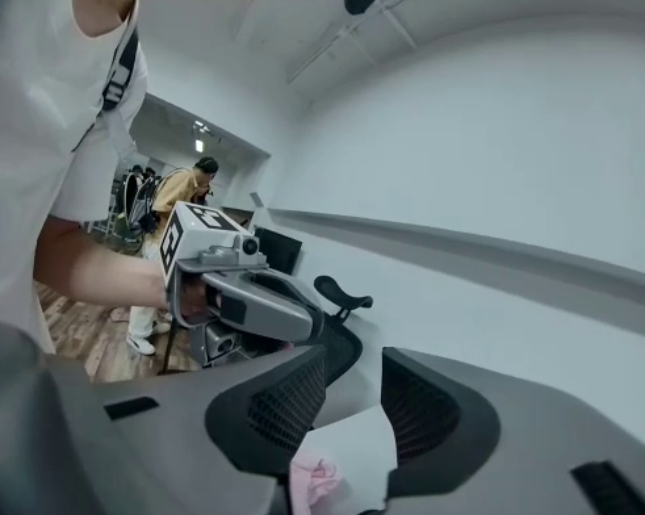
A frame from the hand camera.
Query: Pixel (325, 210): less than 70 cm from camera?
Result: no
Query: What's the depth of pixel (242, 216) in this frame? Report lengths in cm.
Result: Pixel (242, 216) sits about 355.6 cm away.
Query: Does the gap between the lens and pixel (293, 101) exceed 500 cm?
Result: no
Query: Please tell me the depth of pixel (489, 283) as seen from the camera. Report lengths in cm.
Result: It's 60.3 cm away.
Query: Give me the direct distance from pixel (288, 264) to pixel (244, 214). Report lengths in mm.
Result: Roughly 2322 mm.
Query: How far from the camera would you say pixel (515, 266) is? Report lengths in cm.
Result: It's about 53.3 cm away.
